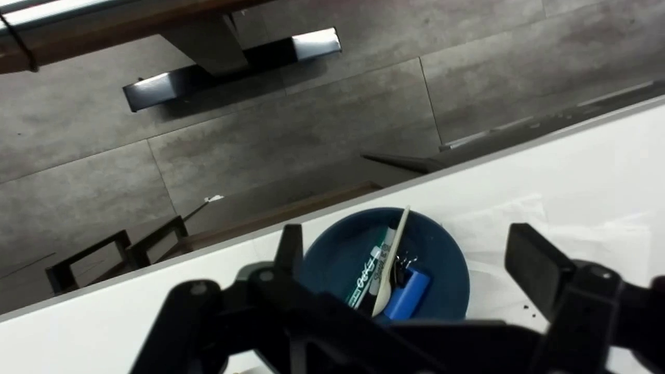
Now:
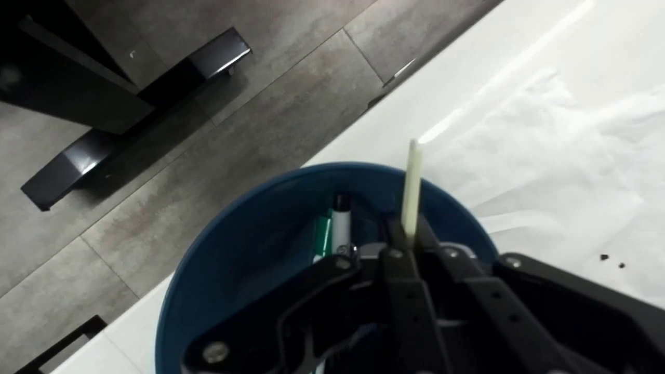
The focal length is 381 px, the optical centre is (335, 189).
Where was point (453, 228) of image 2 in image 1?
[454, 260]
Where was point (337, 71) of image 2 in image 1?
[401, 90]
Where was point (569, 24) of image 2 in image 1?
[560, 175]
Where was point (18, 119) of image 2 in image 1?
hidden
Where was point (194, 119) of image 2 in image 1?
[271, 83]
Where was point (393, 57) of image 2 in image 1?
[450, 96]
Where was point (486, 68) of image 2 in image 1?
[505, 182]
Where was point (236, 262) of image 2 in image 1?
[345, 234]
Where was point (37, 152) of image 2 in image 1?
[139, 60]
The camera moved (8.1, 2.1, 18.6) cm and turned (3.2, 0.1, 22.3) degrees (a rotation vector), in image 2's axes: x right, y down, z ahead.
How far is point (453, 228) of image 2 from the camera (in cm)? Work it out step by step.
In image 1: (454, 260)
Lens distortion: small
With the camera's turn undone = (454, 260) rotated by (-3.2, -0.1, -22.3) degrees = (477, 231)
Parallax in x = 477 - 453 = 24 px
Pixels from centre = 477 - 335 = 142 px
Depth = (focal length * move right - pixels from centre * move ahead) / parallax = (381 * 8.1 - 142 * 18.6) / 24 = (3086.1 - 2641.2) / 24 = 444.9 / 24 = 18.5 cm
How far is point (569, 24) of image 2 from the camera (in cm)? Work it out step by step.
In image 1: (560, 175)
Lens distortion: small
With the camera's turn undone = (560, 175) rotated by (-3.2, -0.1, -22.3) degrees = (540, 112)
Parallax in y = 112 - 24 = 88 px
Pixels from centre = 112 - 189 = -77 px
Depth = (focal length * move down - pixels from centre * move ahead) / parallax = (381 * 2.1 - (-77) * 18.6) / 88 = (800.1 - (-1432.2)) / 88 = 2232.3 / 88 = 25.4 cm
